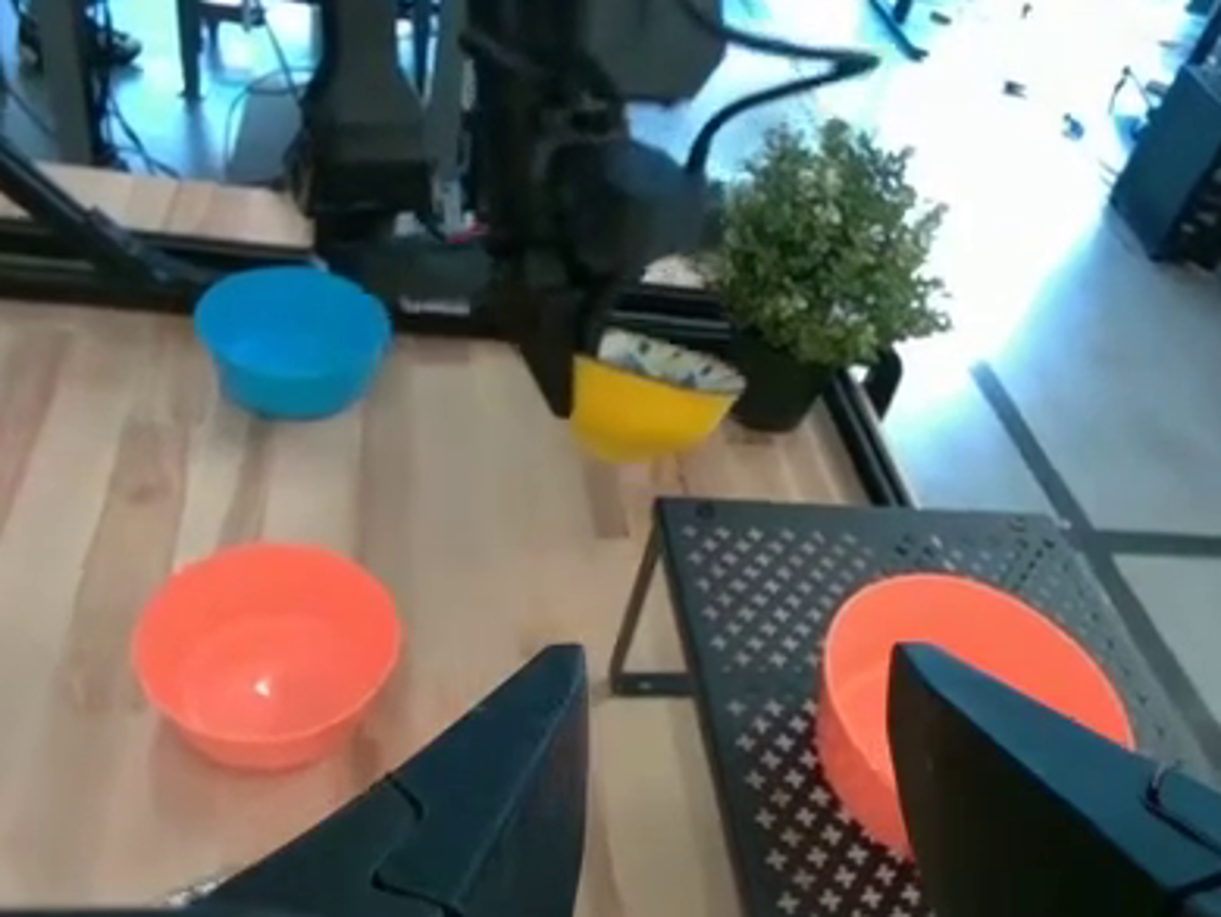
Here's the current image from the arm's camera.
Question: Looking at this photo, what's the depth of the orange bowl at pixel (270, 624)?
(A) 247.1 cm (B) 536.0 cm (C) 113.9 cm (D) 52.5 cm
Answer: D

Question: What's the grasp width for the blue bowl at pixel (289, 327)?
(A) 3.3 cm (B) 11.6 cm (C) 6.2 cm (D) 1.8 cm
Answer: B

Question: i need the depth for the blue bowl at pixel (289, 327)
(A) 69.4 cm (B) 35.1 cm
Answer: A

